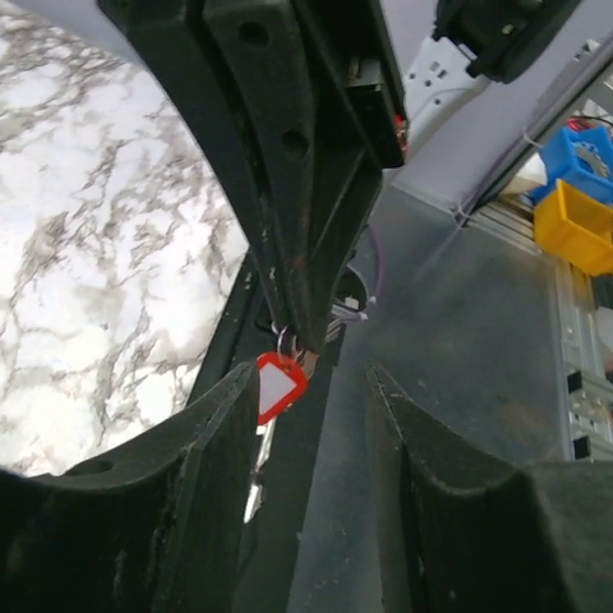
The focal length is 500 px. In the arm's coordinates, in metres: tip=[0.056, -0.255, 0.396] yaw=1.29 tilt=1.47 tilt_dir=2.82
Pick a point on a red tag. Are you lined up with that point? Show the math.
Red tag: pixel (282, 379)
Going straight down, the gripper lands at: (153, 554)
Error right in the picture ≈ 0.004 m
Error up in the picture ≈ 0.017 m
Picture right, in the arm's axes = (cos(yaw), sin(yaw)) = (cos(1.29), sin(1.29)) = (0.277, 0.961)
Picture up, in the arm's axes = (-sin(yaw), cos(yaw)) = (-0.961, 0.277)
Move = error right × picture right + error up × picture up = 0.004 × (0.277, 0.961) + 0.017 × (-0.961, 0.277) = (-0.015, 0.009) m
Target = tip + move = (0.056, -0.255) + (-0.015, 0.009) = (0.041, -0.246) m
Length of the move = √((-0.015)² + 0.009²) = 0.017 m
Lined up (within 0.02 m)? 0.017 < 0.02, so yes
